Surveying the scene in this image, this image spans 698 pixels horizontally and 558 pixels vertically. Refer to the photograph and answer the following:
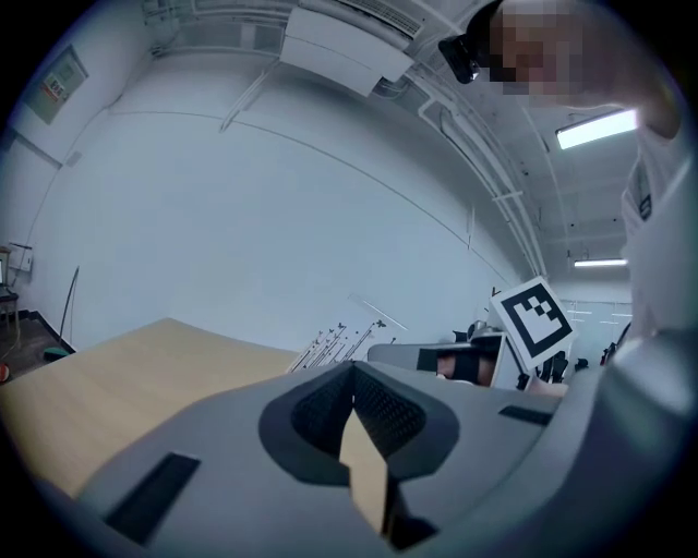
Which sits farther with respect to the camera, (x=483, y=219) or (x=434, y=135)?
(x=483, y=219)

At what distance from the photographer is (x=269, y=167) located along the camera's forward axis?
85.9 centimetres

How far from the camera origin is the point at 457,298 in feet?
4.98

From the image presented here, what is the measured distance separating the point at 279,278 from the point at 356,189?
0.80 meters

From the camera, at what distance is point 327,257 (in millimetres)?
1002

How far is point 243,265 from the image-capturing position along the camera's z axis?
816mm

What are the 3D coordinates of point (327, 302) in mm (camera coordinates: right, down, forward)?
(-134, 148, 999)

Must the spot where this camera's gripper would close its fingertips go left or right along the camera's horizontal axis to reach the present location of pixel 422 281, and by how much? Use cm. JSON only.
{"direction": "right", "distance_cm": 60.2}

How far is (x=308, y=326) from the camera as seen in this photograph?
950mm

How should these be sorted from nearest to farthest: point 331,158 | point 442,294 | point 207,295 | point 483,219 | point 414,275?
point 207,295, point 331,158, point 414,275, point 442,294, point 483,219

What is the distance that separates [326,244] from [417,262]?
755mm

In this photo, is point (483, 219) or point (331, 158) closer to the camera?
point (331, 158)

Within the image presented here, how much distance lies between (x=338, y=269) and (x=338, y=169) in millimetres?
714

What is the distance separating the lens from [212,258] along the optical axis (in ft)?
2.45

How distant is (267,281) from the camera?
2.842 ft

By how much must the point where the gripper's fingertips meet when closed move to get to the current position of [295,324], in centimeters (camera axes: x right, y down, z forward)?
(-32.8, 21.6, 81.1)

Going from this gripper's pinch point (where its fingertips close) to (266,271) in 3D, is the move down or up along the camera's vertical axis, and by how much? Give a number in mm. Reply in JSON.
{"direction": "up", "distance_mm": 90}

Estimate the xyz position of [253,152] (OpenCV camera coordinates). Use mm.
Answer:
(-614, -811, 812)

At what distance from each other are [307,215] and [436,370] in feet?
3.31

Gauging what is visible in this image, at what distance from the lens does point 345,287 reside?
1044mm

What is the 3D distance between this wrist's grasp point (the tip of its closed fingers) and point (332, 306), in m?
0.92

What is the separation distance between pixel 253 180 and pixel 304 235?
1.559ft

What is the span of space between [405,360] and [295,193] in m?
1.06

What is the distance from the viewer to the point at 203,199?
0.71m

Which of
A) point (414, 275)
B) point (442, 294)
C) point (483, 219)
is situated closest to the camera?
point (414, 275)

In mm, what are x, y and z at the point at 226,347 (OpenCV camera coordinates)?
(-603, 338, 663)

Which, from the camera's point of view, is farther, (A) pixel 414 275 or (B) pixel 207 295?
(A) pixel 414 275
